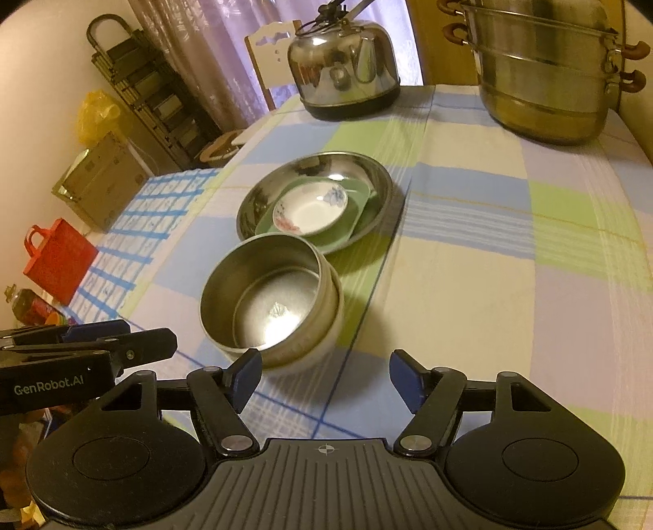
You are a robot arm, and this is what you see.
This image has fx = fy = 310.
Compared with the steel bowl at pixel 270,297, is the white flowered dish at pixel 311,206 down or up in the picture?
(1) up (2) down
1
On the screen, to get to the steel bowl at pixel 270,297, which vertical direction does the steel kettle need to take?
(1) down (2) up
1
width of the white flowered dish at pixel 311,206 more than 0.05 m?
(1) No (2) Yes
2
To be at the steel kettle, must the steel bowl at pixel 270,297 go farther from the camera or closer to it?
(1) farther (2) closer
1
